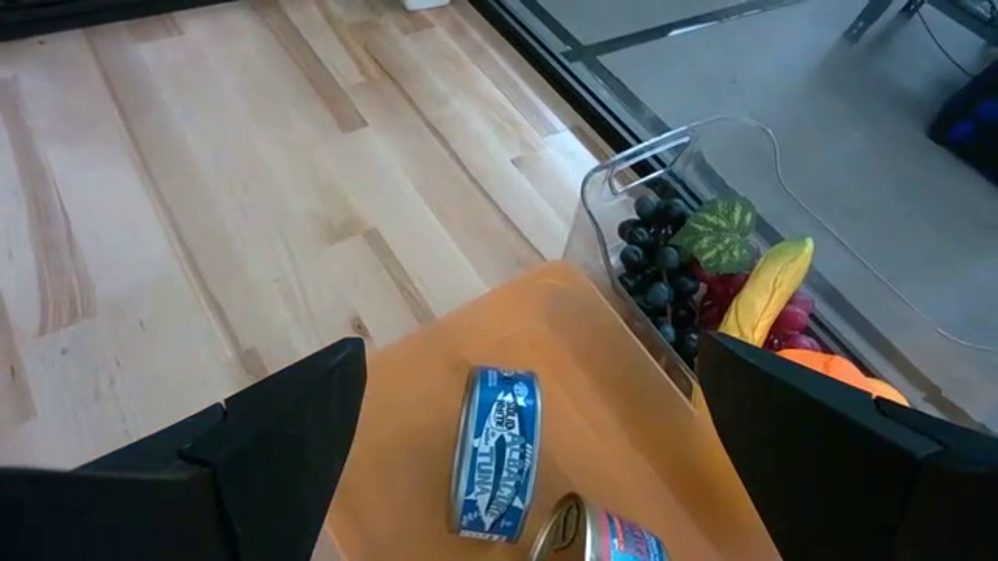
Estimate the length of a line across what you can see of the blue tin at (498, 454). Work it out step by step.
True size: about 3.7 cm
Opposite edges: (456, 449), (537, 459)
Size in the image = sqrt((537 - 456)^2 + (459 - 449)^2) = 82 px
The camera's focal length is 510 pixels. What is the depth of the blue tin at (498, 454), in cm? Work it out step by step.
Distance = focal length * true size / size in the image = 510 * 3.7 / 82 = 23.0 cm
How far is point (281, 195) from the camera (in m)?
0.375
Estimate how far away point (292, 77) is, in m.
0.442
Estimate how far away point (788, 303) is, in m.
0.334
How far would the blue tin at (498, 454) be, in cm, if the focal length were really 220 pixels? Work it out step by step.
Distance = focal length * true size / size in the image = 220 * 3.7 / 82 = 9.9 cm
